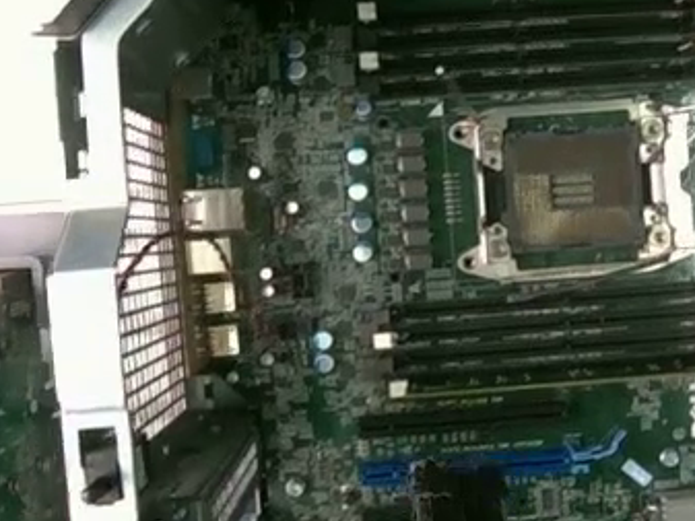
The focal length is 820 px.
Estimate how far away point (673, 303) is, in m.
0.346
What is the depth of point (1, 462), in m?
0.297
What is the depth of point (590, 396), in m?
0.348
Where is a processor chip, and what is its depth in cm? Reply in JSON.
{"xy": [574, 184], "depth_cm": 34.4}
